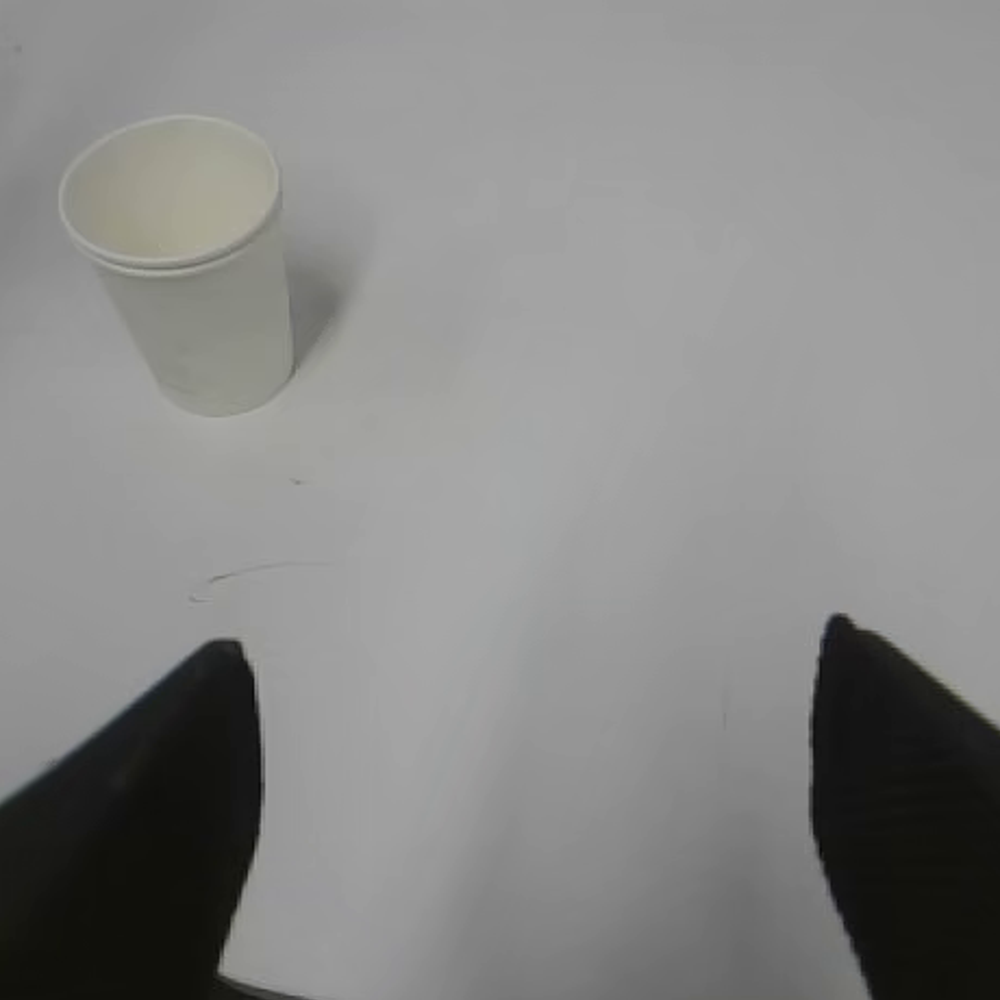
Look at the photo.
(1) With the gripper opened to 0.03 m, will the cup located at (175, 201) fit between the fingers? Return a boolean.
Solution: False
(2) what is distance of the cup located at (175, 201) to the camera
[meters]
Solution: Approx. 0.388 m.
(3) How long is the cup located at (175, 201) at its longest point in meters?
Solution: Approx. 0.103 m.
